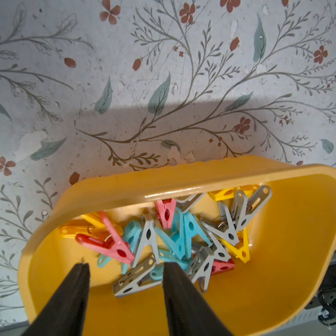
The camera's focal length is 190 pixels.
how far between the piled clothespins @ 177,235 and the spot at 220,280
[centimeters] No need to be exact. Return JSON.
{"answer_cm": 9}

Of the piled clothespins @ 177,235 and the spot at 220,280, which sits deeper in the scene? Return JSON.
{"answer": "spot at 220,280"}

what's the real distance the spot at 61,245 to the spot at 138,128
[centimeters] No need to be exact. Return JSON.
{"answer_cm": 12}

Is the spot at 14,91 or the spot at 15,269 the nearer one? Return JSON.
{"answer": "spot at 14,91"}

